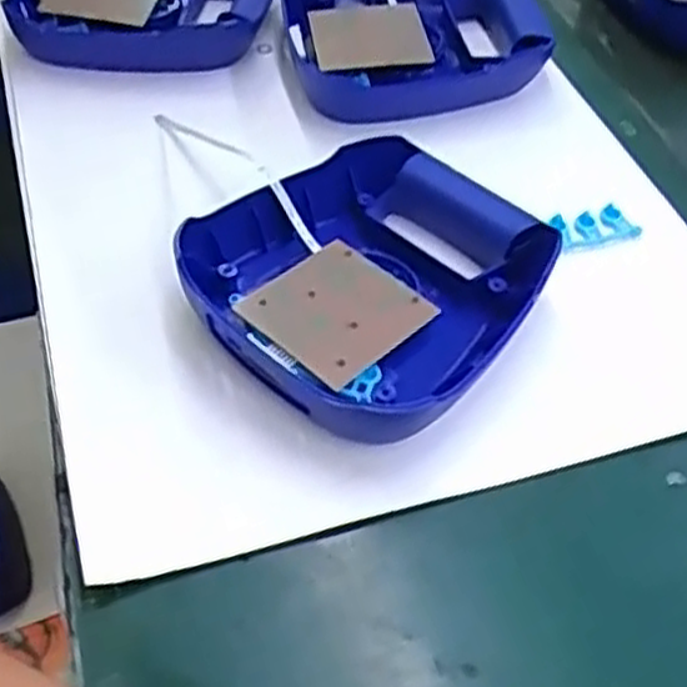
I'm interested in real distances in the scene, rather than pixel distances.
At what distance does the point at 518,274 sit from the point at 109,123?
1.189 ft

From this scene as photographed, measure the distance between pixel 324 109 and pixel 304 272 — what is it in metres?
0.193

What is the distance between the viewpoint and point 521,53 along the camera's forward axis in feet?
2.044

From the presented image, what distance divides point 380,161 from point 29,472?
0.777 meters

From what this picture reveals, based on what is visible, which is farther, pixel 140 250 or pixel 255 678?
pixel 140 250

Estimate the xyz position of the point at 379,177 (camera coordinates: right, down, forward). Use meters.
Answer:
(0.021, -0.097, 0.540)

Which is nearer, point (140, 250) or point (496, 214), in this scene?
point (496, 214)

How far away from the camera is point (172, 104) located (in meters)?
0.668

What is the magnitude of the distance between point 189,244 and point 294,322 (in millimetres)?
74

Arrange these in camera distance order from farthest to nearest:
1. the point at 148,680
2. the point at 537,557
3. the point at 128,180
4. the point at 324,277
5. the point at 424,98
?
the point at 128,180 > the point at 424,98 > the point at 324,277 > the point at 537,557 > the point at 148,680

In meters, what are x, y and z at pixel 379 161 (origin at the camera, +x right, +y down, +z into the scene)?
(0.021, -0.107, 0.542)

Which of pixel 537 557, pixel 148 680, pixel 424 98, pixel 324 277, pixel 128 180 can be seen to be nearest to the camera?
pixel 148 680

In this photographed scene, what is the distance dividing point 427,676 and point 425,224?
257 mm

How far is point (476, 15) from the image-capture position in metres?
0.697

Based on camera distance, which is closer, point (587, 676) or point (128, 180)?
point (587, 676)

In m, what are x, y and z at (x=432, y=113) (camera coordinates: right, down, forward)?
(0.061, -0.157, 0.629)

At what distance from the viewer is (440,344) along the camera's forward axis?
0.492 metres

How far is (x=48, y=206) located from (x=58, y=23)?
0.152 metres

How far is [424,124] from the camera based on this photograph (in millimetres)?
624

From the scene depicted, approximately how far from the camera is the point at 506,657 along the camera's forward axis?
15.47 inches

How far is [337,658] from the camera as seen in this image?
39.2cm

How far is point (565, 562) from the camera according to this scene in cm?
42.2

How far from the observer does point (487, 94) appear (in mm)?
632
